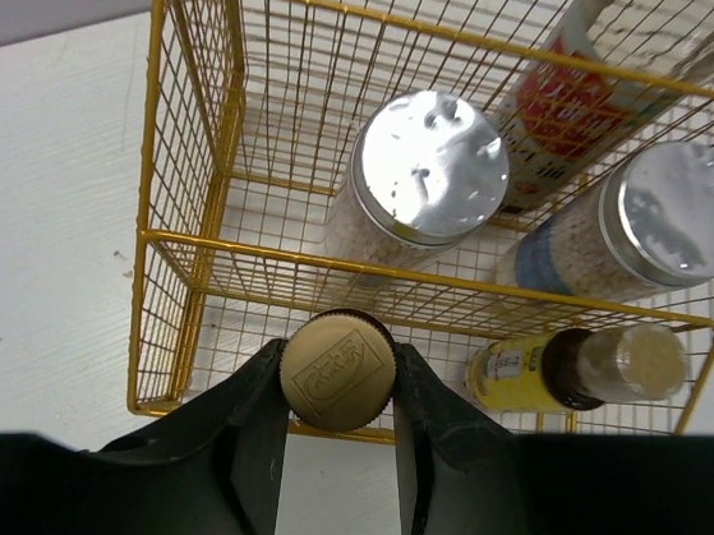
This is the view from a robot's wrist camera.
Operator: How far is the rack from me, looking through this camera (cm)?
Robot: ~32.4 cm
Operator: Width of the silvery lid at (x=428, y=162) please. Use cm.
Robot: ~5.6 cm
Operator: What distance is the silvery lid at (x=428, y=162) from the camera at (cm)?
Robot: ~18.2 cm
